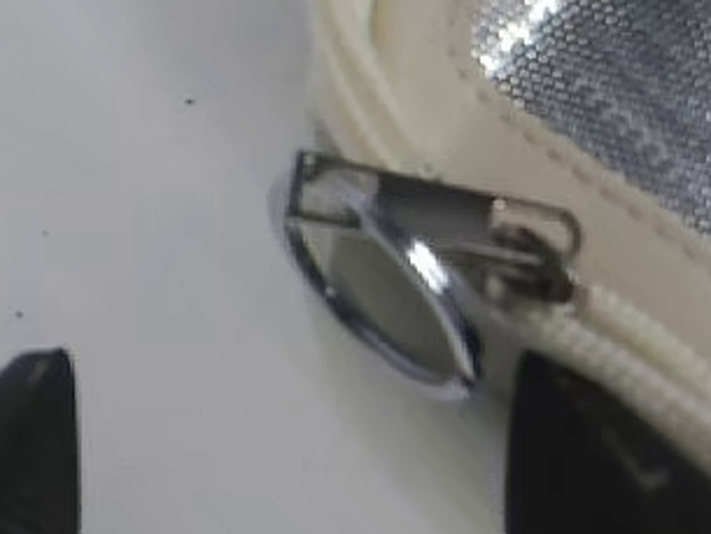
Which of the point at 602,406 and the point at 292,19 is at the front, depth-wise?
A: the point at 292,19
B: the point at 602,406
B
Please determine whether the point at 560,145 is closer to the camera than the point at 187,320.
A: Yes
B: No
A
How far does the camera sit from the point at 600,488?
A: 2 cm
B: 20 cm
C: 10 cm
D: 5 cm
C
